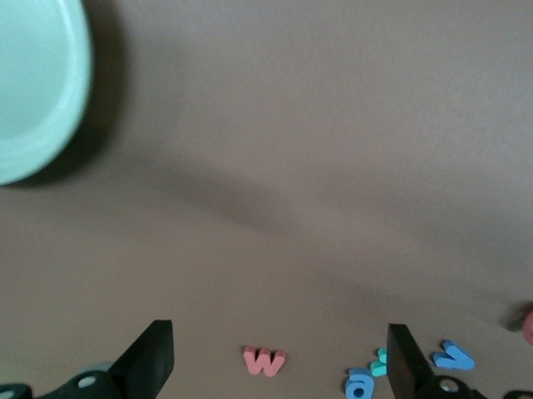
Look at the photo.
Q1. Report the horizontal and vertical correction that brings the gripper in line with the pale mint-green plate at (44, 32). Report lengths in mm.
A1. Left 165 millimetres, up 170 millimetres

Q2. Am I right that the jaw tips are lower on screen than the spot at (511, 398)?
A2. No

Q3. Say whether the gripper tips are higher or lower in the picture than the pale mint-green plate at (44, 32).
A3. Lower

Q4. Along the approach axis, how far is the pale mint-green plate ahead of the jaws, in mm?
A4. Around 94 millimetres

